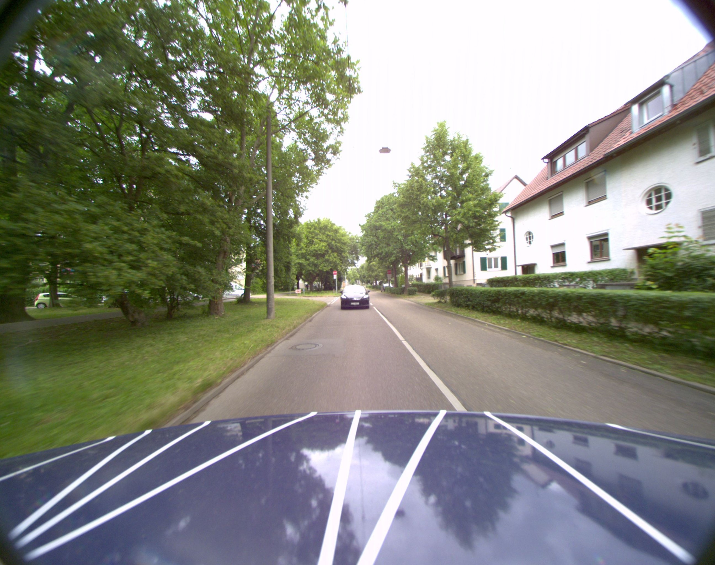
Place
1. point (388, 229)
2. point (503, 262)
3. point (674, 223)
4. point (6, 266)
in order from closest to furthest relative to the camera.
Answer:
point (6, 266) < point (674, 223) < point (388, 229) < point (503, 262)

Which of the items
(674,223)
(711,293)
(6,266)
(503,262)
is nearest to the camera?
(6,266)

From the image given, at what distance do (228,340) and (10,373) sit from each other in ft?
13.3

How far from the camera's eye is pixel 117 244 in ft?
17.8

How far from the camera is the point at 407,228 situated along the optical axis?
13.5 metres

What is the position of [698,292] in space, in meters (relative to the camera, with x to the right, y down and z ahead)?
(8.43, 0.19, 6.24)

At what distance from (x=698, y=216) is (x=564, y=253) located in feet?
19.1

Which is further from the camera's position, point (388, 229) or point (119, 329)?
point (388, 229)

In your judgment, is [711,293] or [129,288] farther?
[711,293]

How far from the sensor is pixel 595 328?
5.75 metres

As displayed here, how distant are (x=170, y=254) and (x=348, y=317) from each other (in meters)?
7.94

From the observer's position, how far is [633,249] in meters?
10.6

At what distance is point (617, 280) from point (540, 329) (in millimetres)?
6186

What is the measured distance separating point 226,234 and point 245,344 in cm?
365

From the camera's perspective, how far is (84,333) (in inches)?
382

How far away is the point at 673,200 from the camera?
9159 millimetres

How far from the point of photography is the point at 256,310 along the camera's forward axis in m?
16.8

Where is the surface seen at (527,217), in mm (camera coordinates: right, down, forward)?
(11505, -4638, 17120)

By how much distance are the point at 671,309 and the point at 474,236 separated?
1151 cm

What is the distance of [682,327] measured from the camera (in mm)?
4027

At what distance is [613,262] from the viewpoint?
1142 cm

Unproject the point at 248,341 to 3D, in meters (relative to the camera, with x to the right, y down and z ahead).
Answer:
(-3.17, 1.60, 7.19)
